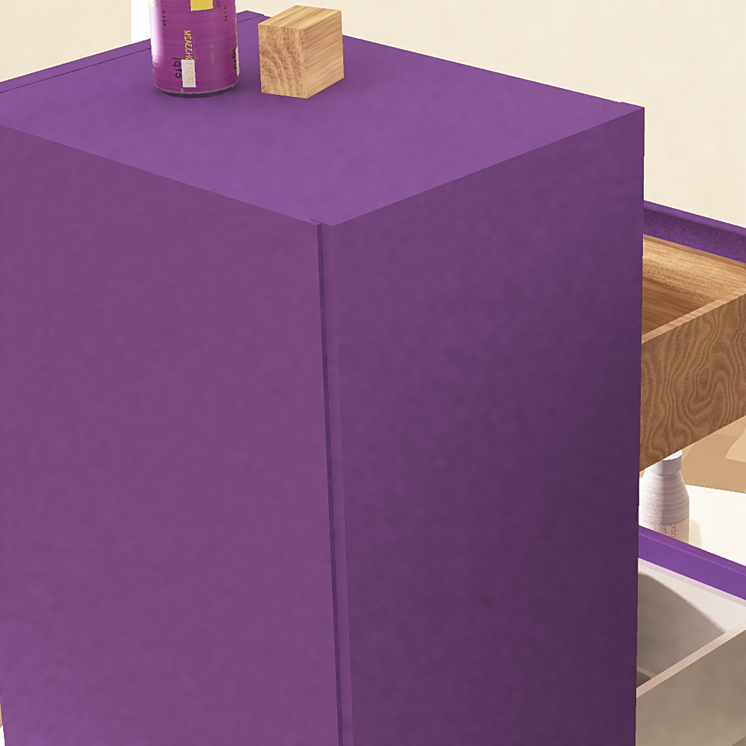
Input: Find the distance between the block at (301, 51) and the camera. Use centimetres. Number only.
Output: 149
Input: how much further back is the spot at (688, 682) compared to the spot at (186, 48)
Use centimetres. Number only.
Output: 23
Input: Is the spot at (233, 209) at less than 100 centimetres from the camera? True or false?
Output: False
Input: Depth-wise, which is further back, the spot at (33, 67) or the spot at (130, 683)?
Output: spot at (33, 67)
